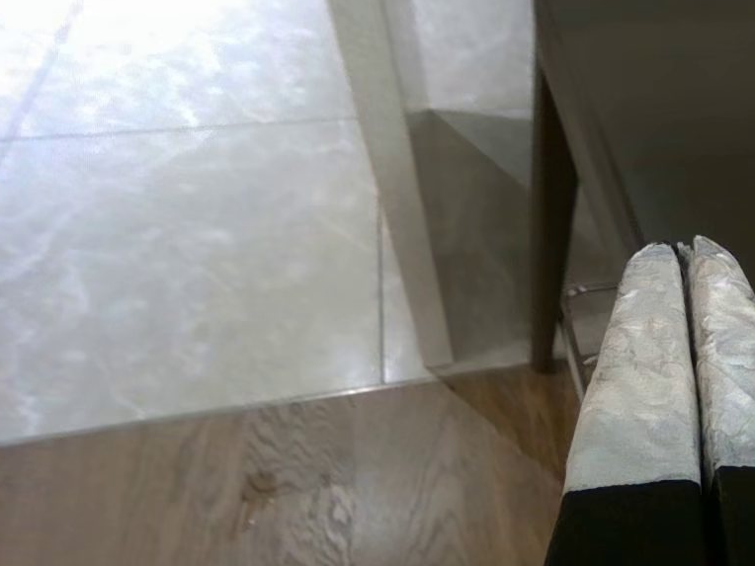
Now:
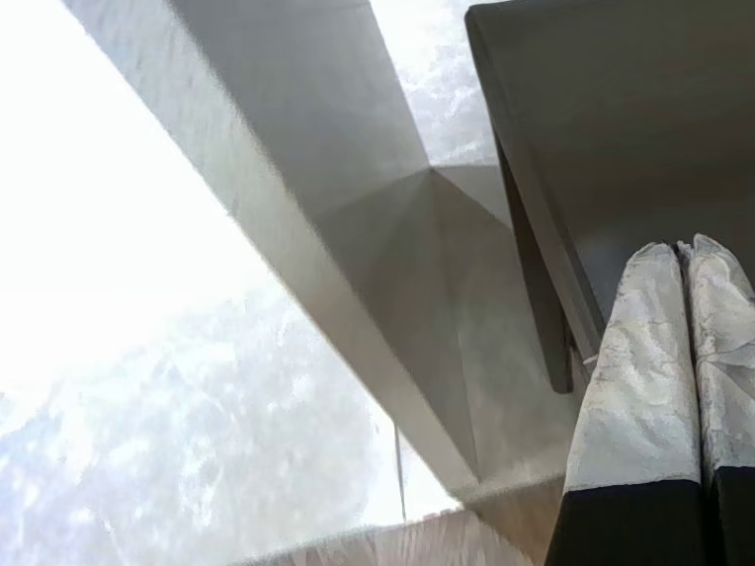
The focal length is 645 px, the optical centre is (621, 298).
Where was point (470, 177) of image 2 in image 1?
[466, 122]
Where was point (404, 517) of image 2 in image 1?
[383, 382]
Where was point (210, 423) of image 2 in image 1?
[206, 292]
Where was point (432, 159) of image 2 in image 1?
[431, 103]
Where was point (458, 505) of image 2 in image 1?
[432, 377]
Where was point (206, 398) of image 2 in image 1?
[203, 271]
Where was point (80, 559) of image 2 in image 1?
[72, 390]
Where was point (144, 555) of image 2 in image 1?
[135, 393]
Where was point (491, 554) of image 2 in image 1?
[460, 419]
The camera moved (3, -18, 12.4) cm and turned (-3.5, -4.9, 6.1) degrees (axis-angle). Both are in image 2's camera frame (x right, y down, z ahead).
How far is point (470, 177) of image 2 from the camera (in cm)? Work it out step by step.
Same point in image 1: (466, 122)
Lens distortion: small
Without the rotation = (466, 122) rotated by (3.5, 4.9, -6.1) degrees = (501, 97)
Disparity in y = 97 - 177 = -80 px
Pixels from centre = 97 - 298 = -201 px
Depth = (focal length × move down - pixels from centre × move ahead) / disparity = (645 × (-18) - (-201) × 12.4) / (-80) = (-11610 - (-2492.4)) / (-80) = -9117.6 / (-80) = 114.0 cm
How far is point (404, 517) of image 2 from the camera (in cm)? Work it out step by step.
Same point in image 1: (383, 382)
Lens distortion: small
Without the rotation = (383, 382) rotated by (3.5, 4.9, -6.1) degrees = (453, 362)
Disparity in y = 362 - 517 = -155 px
Pixels from centre = 362 - 298 = 64 px
Depth = (focal length × move down - pixels from centre × move ahead) / disparity = (645 × (-18) - 64 × 12.4) / (-155) = (-11610 - 793.6) / (-155) = -12403.6 / (-155) = 80.0 cm
